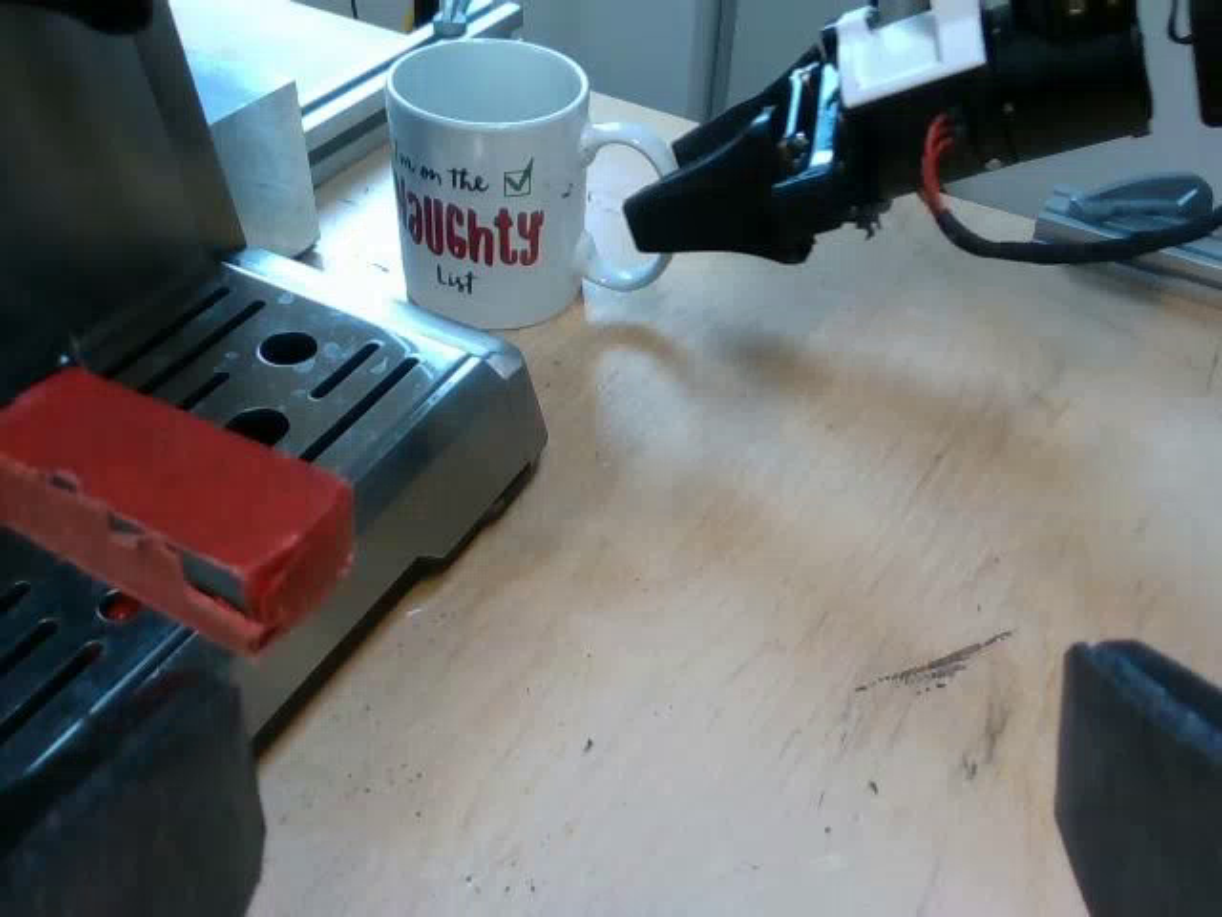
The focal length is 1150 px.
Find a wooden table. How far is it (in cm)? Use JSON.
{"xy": [802, 572], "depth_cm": 40.7}
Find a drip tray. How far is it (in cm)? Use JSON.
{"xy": [382, 373], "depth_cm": 38.3}
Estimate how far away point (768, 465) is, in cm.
44.8
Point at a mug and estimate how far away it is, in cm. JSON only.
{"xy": [489, 182], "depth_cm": 45.2}
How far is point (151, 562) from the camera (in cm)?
14.0
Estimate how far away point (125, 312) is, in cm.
39.6
